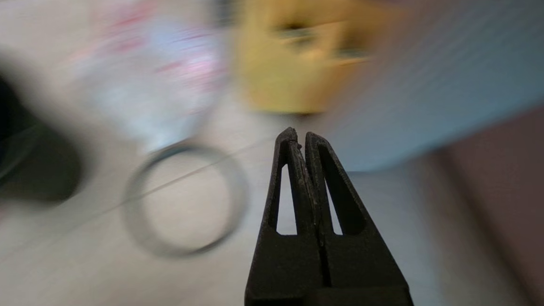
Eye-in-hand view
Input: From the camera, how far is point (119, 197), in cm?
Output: That's 69.0 cm.
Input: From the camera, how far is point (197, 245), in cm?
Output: That's 69.1 cm.
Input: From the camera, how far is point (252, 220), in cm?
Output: That's 72.2 cm.
